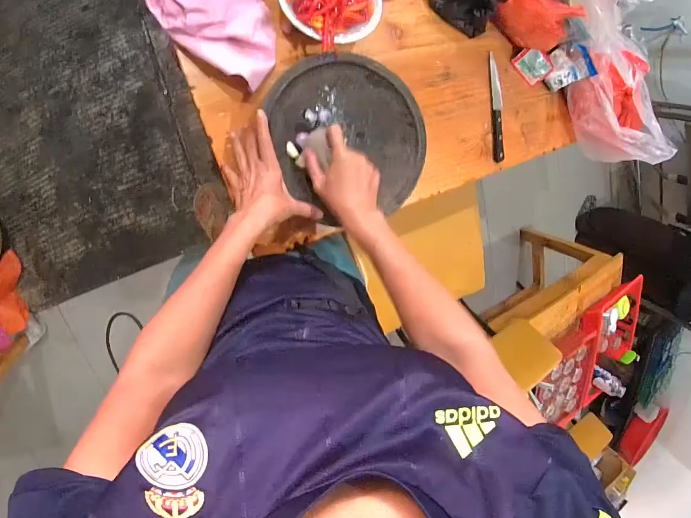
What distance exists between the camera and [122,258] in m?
1.129

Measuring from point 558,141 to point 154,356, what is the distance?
0.878 m

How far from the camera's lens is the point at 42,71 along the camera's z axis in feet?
2.781

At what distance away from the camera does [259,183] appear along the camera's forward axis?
1.517ft

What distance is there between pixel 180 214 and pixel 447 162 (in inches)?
35.23

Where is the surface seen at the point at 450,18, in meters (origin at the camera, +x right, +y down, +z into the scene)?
(0.208, -0.419, 0.559)

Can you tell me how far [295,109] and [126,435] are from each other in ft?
1.500

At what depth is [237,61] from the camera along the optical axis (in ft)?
1.520

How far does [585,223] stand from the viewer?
190.0 centimetres

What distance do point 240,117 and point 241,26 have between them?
13.8cm

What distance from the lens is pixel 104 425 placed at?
21.6 cm

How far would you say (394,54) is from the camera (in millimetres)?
562

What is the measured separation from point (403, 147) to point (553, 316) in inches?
36.46

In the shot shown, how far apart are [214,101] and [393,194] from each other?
0.301 m

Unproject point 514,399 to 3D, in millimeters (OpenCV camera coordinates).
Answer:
(151, 116, 289)

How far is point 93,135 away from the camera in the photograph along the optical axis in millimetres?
986

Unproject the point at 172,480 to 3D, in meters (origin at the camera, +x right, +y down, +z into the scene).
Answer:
(-0.081, 0.111, 0.150)

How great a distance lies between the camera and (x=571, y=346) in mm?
1124
